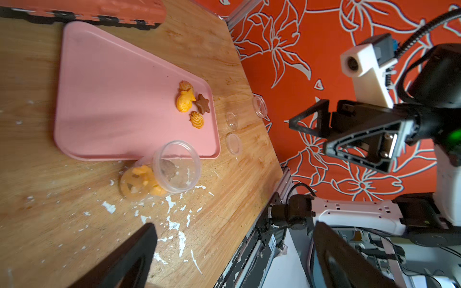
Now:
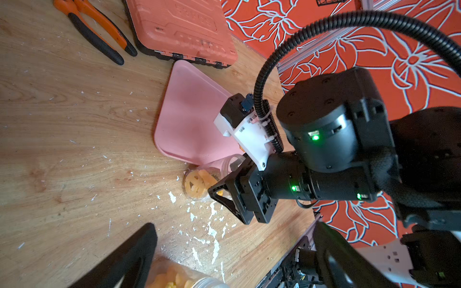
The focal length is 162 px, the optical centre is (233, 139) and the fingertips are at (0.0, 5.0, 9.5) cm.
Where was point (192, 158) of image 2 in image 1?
[126, 153]
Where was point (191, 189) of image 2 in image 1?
[131, 192]
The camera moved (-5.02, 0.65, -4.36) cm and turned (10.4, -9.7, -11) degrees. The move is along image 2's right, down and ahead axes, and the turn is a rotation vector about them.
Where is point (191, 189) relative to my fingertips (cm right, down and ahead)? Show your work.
Same point in image 1: (131, 192)
Lens distortion: small
With the camera's turn undone = (131, 192) rotated by (-10.4, 9.7, 11) degrees = (150, 202)
Shift in x = 150 − 191 = -41 px
Pixels from centre = 150 − 233 = -83 px
Depth = (focal length × move right − pixels from centre × move ahead) ÷ shift = (162 × (-5.02) − (-83) × (-4.36)) ÷ (-41) = (-813.24 − 361.88) ÷ (-41) = -1175.12 ÷ (-41) = 28.7 cm
Right of the camera ≈ -7.5 cm
Down from the camera ≈ 8.5 cm
Offset = (right, down, depth) − fingertips = (-7.5, 8.5, 28.7) − (0.0, 5.0, 9.5) = (-7.5, 3.5, 19.2) cm
Between the fingers? no
